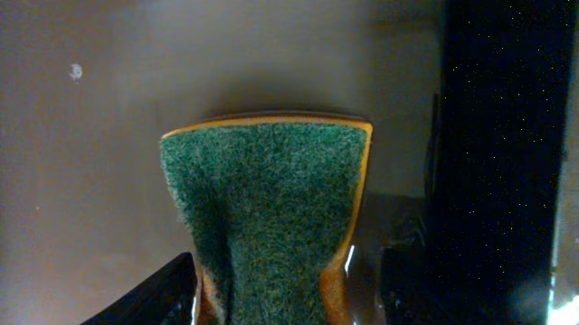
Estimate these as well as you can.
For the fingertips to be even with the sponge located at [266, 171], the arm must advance 0.2in.
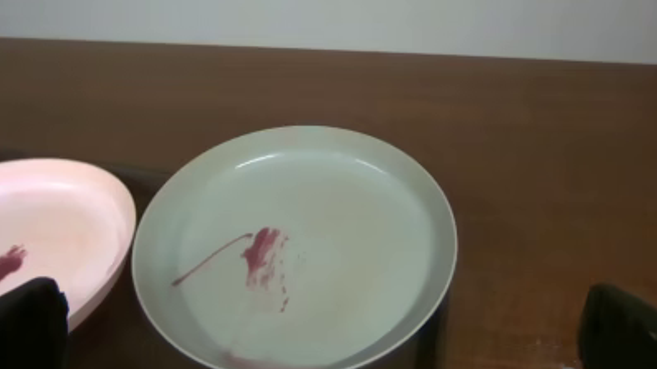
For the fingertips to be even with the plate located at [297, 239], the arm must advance 7.8in.
